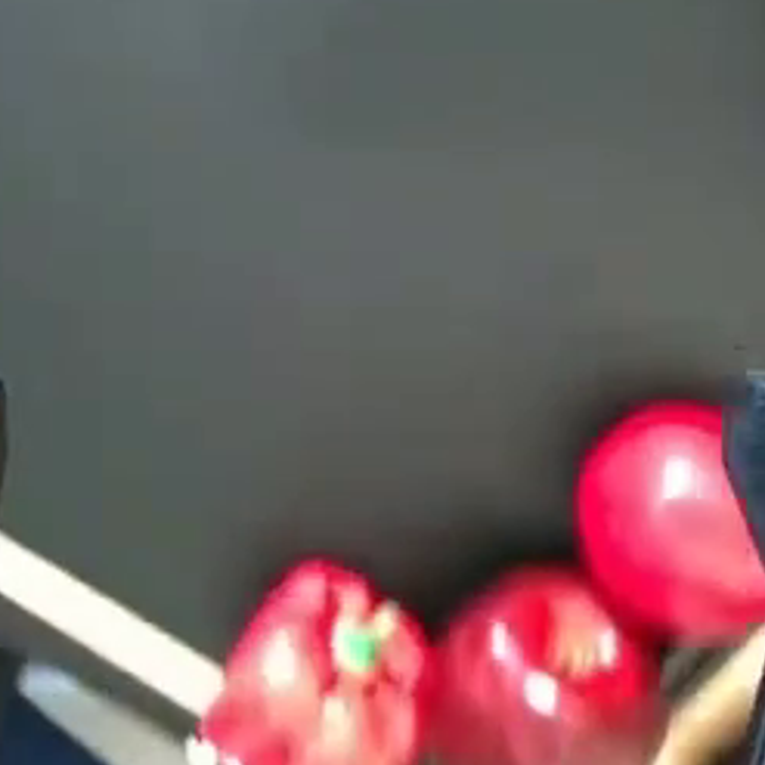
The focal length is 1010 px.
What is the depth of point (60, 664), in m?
0.425
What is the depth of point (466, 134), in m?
0.333
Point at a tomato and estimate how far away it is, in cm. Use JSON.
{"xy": [661, 528], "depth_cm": 33.1}
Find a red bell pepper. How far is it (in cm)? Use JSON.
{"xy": [317, 713], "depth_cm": 35.3}
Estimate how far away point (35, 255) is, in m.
0.360
